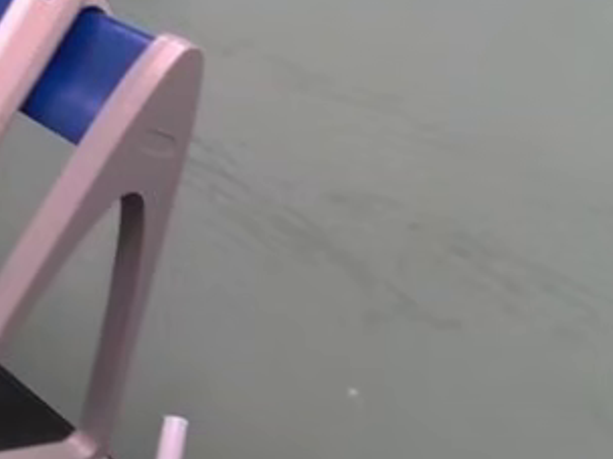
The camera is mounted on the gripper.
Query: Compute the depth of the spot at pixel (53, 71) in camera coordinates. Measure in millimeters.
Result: 419 millimeters
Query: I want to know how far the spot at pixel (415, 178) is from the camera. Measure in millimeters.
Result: 725 millimeters
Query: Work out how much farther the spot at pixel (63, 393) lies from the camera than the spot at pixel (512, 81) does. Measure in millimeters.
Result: 197 millimeters
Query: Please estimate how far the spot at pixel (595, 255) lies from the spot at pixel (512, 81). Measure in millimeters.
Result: 158 millimeters
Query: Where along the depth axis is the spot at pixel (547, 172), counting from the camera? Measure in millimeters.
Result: 678 millimeters
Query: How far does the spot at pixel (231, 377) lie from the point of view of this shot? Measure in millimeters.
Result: 791 millimeters
